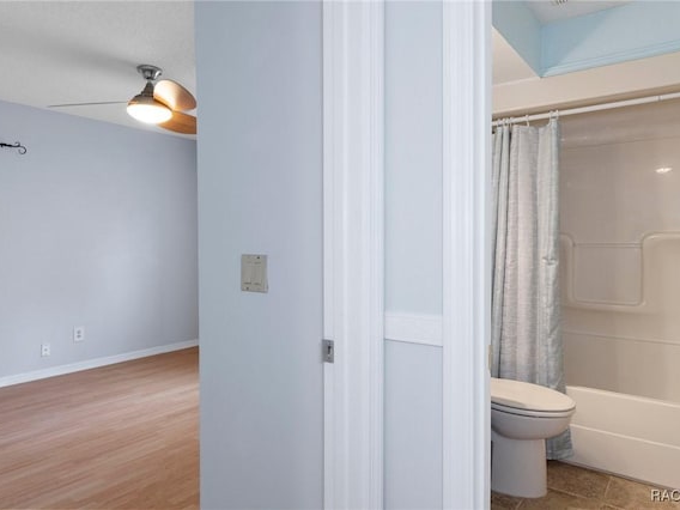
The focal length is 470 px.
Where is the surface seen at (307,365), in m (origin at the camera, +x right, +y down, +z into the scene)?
(-0.09, 0.29, 1.24)

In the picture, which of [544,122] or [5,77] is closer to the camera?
[544,122]

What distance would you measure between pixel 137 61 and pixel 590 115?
297 cm

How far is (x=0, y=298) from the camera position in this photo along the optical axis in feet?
12.9

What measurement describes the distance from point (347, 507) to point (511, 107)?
2.30 m

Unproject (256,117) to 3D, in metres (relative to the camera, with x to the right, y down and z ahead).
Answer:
(-0.23, -0.39, 1.33)

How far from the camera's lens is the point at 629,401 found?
2.31m

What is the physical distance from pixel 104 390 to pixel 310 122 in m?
3.47

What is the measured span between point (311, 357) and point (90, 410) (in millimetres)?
2862

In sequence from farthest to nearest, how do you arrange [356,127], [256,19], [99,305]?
[99,305] → [256,19] → [356,127]

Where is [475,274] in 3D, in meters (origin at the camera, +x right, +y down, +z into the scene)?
(0.30, 0.04, 1.02)

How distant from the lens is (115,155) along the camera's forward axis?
4700 mm

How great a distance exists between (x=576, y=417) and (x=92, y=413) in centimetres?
309

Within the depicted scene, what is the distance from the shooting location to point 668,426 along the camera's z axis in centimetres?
221

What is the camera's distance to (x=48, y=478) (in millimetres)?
2416

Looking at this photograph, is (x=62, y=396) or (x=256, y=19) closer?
(x=256, y=19)

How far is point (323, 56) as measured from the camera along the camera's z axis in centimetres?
118

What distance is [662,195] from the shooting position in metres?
2.86

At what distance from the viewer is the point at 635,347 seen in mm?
2987

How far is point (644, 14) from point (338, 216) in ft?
7.35

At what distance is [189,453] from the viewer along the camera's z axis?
2685 millimetres

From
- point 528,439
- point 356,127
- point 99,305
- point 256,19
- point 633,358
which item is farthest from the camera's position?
point 99,305
